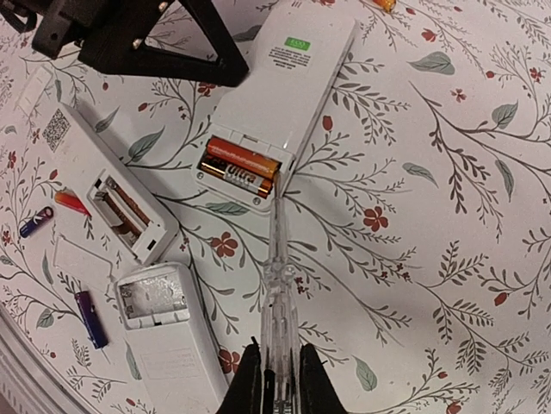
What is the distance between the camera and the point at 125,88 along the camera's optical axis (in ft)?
0.628

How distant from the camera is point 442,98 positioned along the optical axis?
0.524 feet

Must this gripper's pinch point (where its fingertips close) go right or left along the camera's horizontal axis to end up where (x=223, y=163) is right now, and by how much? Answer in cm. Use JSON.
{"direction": "left", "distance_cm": 3.1}

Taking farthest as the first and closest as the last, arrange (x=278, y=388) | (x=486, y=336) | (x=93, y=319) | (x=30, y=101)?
(x=30, y=101), (x=93, y=319), (x=486, y=336), (x=278, y=388)

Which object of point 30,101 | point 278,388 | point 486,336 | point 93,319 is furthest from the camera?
point 30,101

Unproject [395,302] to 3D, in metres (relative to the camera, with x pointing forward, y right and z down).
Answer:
(0.153, 0.068, 0.055)

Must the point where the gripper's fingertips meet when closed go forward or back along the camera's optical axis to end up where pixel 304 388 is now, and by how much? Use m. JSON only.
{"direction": "back", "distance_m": 0.030}

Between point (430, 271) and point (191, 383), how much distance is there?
0.154 meters

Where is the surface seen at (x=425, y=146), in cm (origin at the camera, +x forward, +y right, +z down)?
(15.9, 8.9, -3.6)

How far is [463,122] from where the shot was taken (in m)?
0.156

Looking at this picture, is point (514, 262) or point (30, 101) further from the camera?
point (30, 101)

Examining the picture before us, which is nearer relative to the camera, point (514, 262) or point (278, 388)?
point (278, 388)

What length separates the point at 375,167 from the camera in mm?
162

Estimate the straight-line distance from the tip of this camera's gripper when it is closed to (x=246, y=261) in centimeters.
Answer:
7.8

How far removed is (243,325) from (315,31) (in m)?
0.181

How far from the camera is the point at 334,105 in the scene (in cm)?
16.8

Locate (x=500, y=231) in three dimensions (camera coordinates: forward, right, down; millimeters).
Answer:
(147, 140, 16)

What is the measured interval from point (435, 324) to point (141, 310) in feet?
0.596

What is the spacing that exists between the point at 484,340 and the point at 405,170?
12.1 cm

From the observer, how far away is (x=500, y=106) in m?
0.153

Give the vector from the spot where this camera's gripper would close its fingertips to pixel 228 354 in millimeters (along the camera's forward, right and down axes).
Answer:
(69, -31, 38)

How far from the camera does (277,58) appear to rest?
6.23 inches

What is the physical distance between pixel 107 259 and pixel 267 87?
0.155 meters

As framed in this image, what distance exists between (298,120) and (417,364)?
160 millimetres

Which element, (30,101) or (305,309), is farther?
(30,101)

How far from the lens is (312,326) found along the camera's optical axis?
15.8 cm

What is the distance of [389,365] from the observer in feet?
0.489
